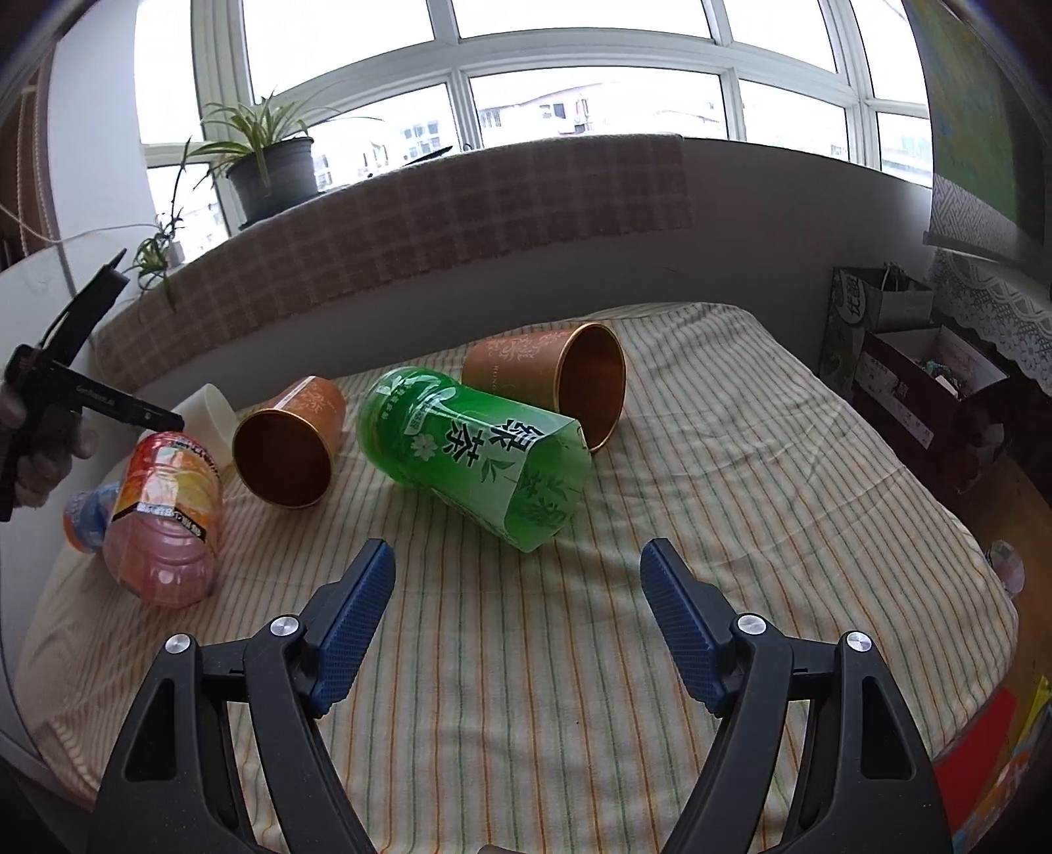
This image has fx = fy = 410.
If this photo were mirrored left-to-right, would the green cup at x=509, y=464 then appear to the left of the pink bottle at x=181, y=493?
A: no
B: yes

B

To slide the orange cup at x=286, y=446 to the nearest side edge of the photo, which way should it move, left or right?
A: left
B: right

A

